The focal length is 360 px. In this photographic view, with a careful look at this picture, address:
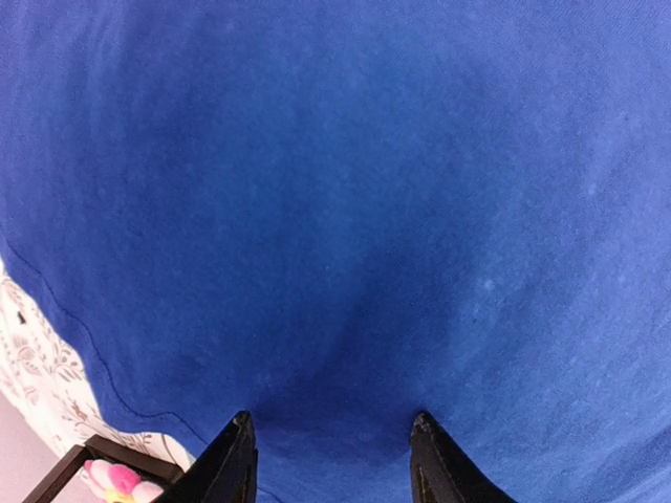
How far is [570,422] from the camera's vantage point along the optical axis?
8.0 cm

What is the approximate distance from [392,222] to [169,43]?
7.3cm

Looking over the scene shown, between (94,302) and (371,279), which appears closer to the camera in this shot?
(371,279)

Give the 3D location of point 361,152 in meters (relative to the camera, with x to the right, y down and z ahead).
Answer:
(0.006, -0.020, 0.074)

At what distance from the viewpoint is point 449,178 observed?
0.233ft

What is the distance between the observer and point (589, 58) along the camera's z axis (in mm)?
55

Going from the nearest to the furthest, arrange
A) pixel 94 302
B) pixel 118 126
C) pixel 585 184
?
pixel 585 184 → pixel 118 126 → pixel 94 302

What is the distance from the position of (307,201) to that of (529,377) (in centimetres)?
7.2

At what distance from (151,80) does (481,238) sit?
91 millimetres

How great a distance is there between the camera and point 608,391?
0.075 m

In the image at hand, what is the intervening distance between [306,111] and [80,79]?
0.259 ft

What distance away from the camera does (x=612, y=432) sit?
78 millimetres

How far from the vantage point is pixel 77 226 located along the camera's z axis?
10.3 centimetres

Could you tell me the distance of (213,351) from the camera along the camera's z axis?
102 mm

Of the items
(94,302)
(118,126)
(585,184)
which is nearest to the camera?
(585,184)

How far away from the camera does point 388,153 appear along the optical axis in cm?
7.3

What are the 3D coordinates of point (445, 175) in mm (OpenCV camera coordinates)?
(23, -15, 71)

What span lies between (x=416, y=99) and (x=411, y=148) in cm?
1.0

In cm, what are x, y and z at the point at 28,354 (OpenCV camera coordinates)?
(-18.1, 6.5, 15.2)

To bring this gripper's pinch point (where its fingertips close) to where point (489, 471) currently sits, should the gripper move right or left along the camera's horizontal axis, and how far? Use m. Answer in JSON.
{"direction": "right", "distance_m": 0.050}

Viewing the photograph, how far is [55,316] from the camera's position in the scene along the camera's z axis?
12.3 cm

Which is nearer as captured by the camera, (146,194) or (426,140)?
(426,140)

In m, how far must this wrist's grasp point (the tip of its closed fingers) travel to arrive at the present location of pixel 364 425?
0.010

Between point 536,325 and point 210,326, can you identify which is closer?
point 536,325

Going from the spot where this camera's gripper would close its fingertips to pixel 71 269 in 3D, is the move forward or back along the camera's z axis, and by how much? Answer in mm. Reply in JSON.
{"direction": "forward", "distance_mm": 18}

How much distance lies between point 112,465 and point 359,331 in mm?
140

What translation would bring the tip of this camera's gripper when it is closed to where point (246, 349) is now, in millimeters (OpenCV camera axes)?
(-25, -23, 5)
